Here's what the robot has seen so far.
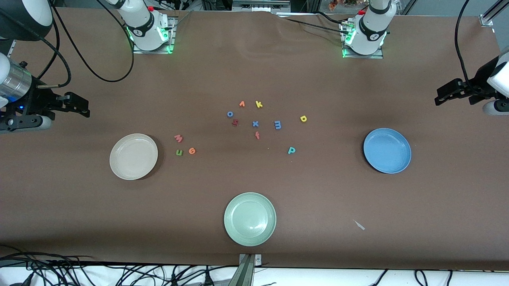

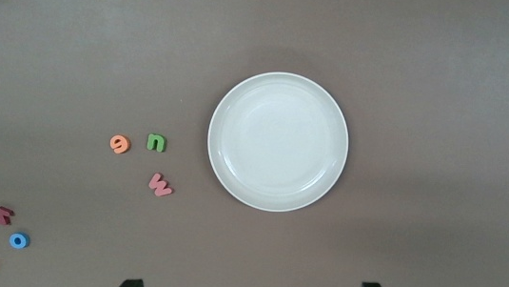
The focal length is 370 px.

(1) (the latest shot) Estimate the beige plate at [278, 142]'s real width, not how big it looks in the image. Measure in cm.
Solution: 20 centimeters.
